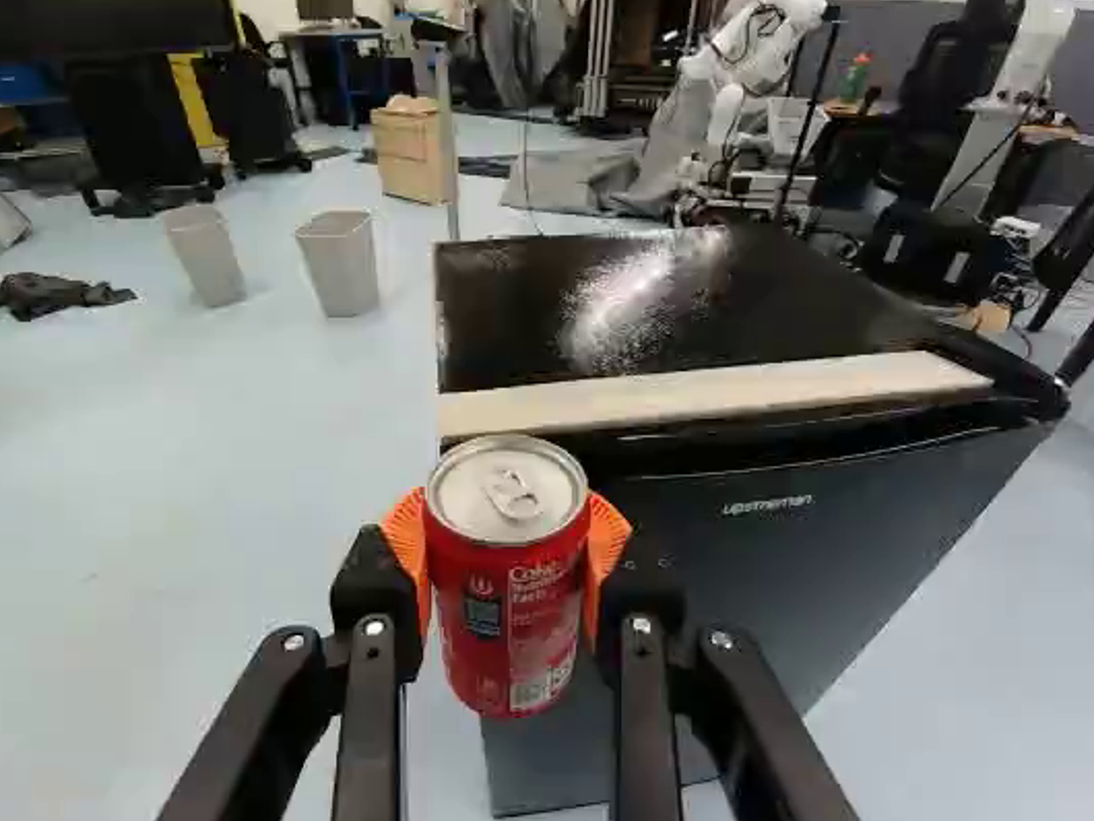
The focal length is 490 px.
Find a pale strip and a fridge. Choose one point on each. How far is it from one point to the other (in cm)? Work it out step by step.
Pale strip: at (723, 397), depth ≈ 37.4 cm
Fridge: at (762, 551), depth ≈ 41.1 cm
Offset in the image plane ≈ 13.6 cm
Depth offset = 41.1 − 37.4 = 3.7 cm
Distance = √(offset in the image plane² + depth offset²) = √(13.6² + 3.7²) = 14.1 cm
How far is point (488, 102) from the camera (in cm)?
721.6
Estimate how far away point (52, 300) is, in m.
2.33
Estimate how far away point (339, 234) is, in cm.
223.2
